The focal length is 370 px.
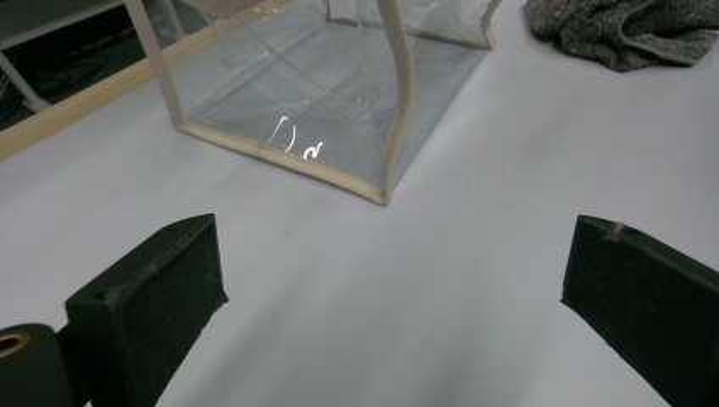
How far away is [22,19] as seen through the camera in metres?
1.532

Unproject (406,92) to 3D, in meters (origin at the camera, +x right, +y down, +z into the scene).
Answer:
(0.027, -0.065, 0.215)

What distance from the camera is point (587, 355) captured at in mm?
185

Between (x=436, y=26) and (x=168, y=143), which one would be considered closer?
(x=168, y=143)

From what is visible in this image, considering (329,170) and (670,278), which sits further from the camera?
(329,170)

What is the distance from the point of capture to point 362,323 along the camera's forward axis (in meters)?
0.202

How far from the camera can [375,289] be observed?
21.5 centimetres

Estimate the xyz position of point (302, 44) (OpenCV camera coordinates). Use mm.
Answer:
(-63, -175, 405)

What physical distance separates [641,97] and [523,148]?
0.442 feet

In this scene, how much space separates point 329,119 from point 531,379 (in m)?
0.239

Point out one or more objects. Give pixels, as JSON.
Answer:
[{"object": "clear pouch", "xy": [339, 94]}]

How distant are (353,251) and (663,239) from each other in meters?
0.192

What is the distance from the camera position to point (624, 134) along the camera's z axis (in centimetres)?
29.0

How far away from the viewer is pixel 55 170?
0.296m

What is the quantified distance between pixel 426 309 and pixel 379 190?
9.2cm

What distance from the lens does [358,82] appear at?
35.4cm

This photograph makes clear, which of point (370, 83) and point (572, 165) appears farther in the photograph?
point (370, 83)

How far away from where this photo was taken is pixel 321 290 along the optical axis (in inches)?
8.48
